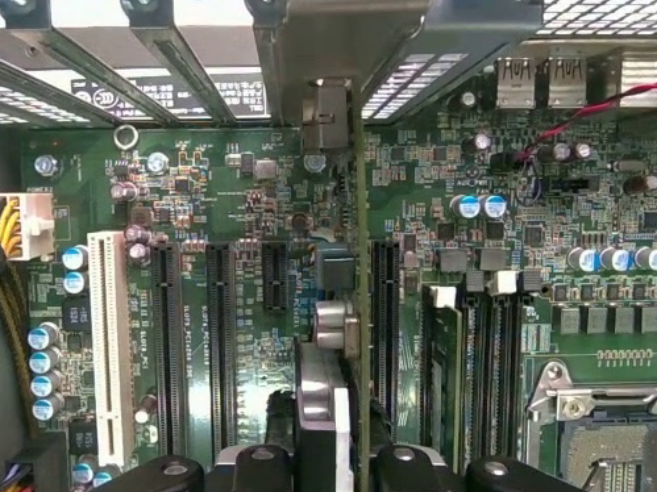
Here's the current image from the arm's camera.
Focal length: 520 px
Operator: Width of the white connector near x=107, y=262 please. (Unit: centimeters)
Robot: A gripper closing on the white connector near x=107, y=262 needs an opening of about 1.2 cm.
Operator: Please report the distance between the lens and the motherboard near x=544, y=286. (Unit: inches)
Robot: In this image, the depth of the motherboard near x=544, y=286 is roughly 7.7 in.
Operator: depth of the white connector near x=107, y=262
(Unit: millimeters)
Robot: In camera coordinates, the white connector near x=107, y=262 has a depth of 181 mm.
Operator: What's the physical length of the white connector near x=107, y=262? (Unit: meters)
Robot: The object referred to as the white connector near x=107, y=262 is roughly 0.084 m long.
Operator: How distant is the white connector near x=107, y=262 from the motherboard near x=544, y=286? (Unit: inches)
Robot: The distance of the motherboard near x=544, y=286 from the white connector near x=107, y=262 is about 6.4 in.
